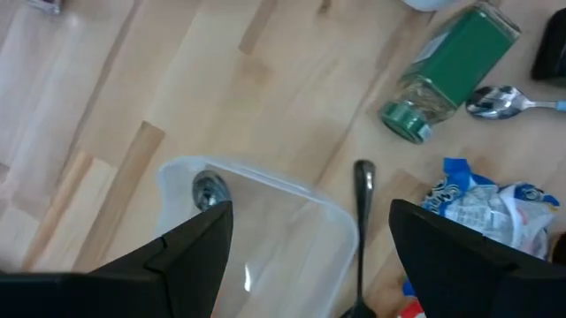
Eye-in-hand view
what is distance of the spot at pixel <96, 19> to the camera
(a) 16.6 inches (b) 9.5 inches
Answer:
b
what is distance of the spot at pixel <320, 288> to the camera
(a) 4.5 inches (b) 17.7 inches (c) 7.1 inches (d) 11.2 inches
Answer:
d
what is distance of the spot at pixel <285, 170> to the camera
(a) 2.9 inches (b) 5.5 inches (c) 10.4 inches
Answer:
c
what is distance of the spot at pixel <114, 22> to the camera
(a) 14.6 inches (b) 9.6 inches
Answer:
b
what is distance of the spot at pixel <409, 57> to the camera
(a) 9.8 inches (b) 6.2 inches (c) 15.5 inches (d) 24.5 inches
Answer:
a
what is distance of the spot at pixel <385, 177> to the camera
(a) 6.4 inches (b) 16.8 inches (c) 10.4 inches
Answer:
c
